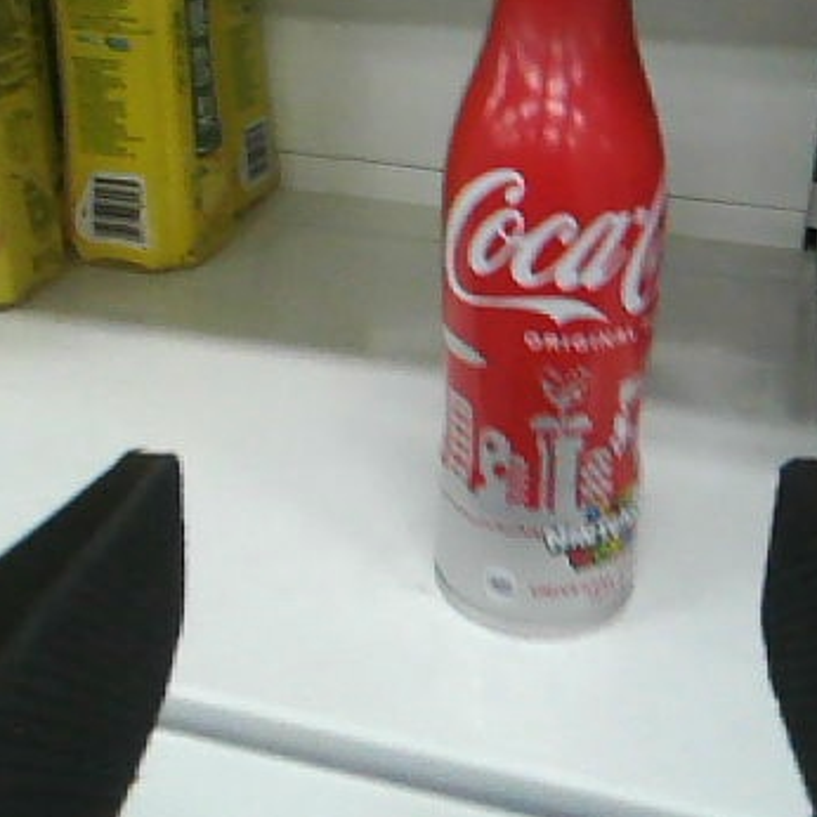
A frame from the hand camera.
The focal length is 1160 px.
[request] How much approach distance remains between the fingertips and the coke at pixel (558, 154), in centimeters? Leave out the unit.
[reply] 13.6
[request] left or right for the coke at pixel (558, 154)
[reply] right
